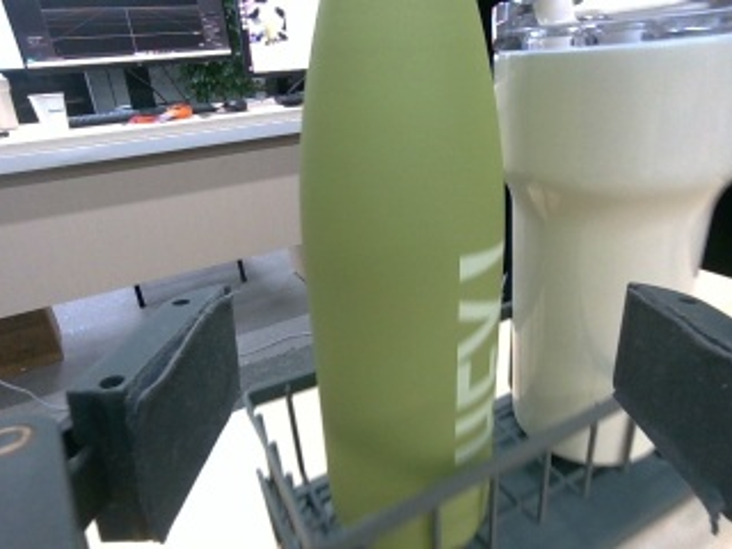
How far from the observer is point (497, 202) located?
0.151 meters

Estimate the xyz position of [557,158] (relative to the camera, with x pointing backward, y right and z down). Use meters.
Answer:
(-0.181, 0.071, -0.043)

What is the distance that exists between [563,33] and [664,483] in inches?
9.48

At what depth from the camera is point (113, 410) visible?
2.56 inches

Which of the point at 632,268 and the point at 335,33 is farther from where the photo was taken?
the point at 632,268

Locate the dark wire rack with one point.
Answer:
(442, 490)

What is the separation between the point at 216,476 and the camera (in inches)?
12.64

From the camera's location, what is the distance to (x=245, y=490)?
309 mm

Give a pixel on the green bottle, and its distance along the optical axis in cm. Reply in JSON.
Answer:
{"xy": [401, 264], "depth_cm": 14.1}

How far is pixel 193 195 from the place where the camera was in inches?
55.14

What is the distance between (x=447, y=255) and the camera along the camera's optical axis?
142mm

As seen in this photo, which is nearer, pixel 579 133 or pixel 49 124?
pixel 579 133

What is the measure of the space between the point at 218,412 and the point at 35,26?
5.739 ft

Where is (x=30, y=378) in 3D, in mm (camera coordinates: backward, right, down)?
(-1613, -1061, 330)

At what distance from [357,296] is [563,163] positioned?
0.094 m

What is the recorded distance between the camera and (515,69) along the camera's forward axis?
184 millimetres

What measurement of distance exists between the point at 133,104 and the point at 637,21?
5.974 feet

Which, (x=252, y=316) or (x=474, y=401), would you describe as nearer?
(x=474, y=401)

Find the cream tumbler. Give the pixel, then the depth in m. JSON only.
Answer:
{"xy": [621, 195], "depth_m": 0.176}

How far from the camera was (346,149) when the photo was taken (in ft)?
0.444
